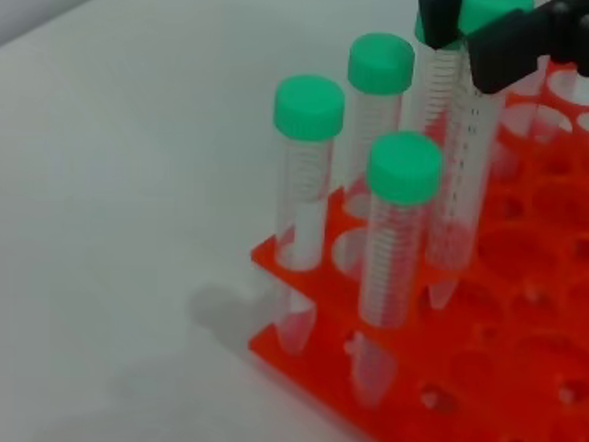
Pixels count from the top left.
Need depth of the point at x=96, y=397 from the camera.
=> 14.0 inches.
Checking: how far is the test tube at x=467, y=128 from my camera right now?
=> 12.5 inches.
How far is the point at x=69, y=213 located from the point at x=7, y=344?
=> 2.8 inches.
